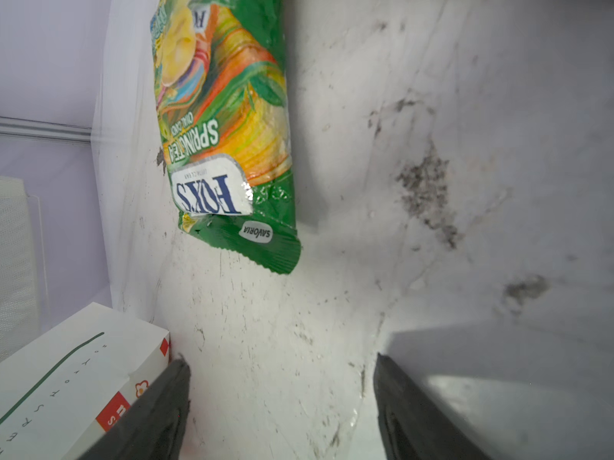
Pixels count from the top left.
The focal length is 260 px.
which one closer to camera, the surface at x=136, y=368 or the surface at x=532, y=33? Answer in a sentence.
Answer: I'd say the surface at x=532, y=33.
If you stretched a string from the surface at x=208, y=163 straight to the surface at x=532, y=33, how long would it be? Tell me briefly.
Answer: Around 11.8 cm.
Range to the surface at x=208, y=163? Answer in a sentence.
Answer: It's roughly 12.3 cm from the lens.
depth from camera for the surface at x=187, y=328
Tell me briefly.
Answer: Approximately 23.9 cm.
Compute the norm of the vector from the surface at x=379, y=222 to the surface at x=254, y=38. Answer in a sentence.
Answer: It comes to 8.4 cm.
